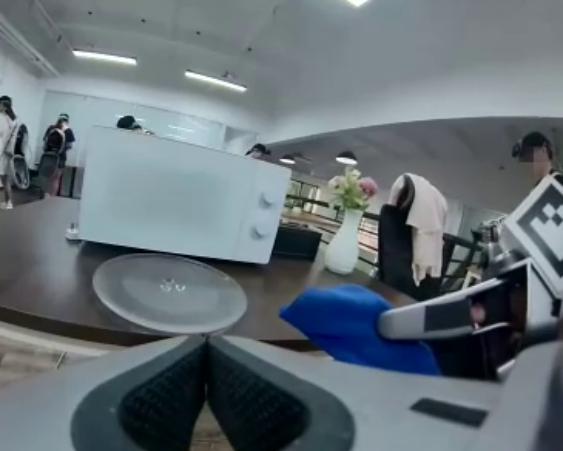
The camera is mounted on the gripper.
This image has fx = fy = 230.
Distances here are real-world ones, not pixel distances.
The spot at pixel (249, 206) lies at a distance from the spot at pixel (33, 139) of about 605 centimeters.
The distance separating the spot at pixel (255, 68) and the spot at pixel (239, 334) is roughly 566 centimeters.
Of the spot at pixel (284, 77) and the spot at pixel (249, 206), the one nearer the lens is the spot at pixel (249, 206).
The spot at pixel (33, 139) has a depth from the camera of 300 centimeters.
